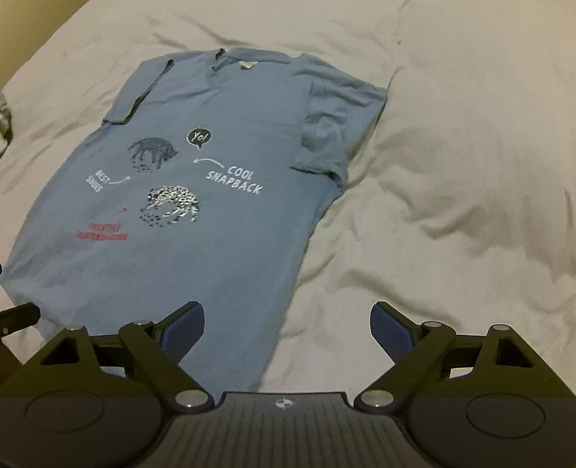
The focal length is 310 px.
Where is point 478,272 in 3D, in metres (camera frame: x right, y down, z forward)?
(0.214, 0.043, 0.299)

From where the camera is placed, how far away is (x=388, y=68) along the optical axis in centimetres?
42.8

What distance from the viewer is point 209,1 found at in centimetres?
56.2

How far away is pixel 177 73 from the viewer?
47.9cm

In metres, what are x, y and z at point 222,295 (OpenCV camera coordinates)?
(-0.069, 0.065, 0.318)

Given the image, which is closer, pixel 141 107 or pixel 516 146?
pixel 516 146

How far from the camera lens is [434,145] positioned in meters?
0.341

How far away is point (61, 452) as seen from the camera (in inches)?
1.24

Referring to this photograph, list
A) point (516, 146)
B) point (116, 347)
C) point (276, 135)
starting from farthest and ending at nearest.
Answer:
point (276, 135) → point (516, 146) → point (116, 347)

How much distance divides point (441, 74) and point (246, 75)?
0.305 meters

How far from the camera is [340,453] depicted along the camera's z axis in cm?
4.1

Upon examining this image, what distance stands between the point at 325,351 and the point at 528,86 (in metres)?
0.451

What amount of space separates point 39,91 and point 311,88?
27.61 inches

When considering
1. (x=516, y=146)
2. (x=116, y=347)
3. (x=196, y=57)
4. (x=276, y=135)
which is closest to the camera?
(x=116, y=347)

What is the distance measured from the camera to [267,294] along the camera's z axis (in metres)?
0.317

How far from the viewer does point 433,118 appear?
13.80 inches

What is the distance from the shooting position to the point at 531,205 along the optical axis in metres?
0.283

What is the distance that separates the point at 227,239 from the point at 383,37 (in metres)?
0.446

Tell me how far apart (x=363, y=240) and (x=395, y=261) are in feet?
0.138

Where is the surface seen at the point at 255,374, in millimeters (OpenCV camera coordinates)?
(-32, 139, 283)

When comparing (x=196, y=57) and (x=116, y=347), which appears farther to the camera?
(x=196, y=57)

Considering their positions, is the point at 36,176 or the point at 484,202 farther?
the point at 36,176

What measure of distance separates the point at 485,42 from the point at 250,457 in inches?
22.68
